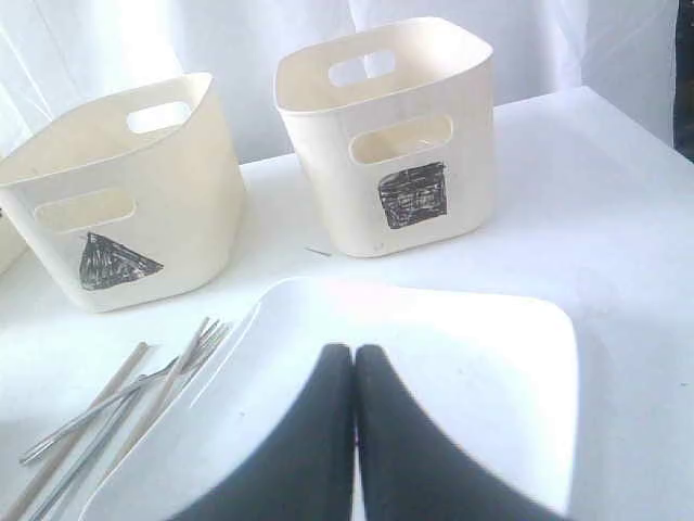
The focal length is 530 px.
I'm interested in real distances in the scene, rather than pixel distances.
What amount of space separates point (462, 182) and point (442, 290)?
78 mm

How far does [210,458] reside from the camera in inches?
11.43

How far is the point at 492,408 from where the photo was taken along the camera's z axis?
0.274 metres

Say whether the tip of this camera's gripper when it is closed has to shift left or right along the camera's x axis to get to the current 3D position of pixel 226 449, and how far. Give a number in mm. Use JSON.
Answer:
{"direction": "left", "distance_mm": 67}

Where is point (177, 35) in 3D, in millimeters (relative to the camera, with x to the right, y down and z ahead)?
(-214, -258, 685)

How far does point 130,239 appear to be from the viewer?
1.348ft

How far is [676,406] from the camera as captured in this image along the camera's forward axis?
25.3 centimetres

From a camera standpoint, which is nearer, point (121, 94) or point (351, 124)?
point (351, 124)

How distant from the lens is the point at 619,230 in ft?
1.232

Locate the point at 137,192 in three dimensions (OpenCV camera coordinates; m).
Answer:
(-0.152, -0.033, 0.393)

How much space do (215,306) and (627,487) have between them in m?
0.298

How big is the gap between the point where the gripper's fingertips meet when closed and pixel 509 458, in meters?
0.164

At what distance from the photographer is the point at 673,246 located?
1.141ft

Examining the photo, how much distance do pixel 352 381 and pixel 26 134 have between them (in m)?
0.848

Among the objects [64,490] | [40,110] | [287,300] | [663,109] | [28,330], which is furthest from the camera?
[40,110]

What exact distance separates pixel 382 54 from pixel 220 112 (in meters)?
0.193

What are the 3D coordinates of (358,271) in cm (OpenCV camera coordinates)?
(1.0, 2.6, 41.1)

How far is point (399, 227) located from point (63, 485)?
26.5cm

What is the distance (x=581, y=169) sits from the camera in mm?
460

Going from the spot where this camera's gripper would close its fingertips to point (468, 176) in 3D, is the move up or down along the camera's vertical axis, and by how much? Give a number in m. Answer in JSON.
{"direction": "up", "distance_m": 0.078}

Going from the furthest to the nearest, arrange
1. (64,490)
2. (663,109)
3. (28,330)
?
(663,109)
(28,330)
(64,490)

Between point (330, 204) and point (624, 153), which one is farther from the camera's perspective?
point (624, 153)

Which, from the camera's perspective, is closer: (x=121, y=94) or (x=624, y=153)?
(x=624, y=153)

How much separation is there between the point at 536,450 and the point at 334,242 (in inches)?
9.04

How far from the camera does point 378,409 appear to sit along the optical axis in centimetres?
8.7

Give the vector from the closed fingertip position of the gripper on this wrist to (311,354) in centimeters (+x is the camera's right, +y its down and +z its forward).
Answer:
(-2.3, 4.0, 22.1)

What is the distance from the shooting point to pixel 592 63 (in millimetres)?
602
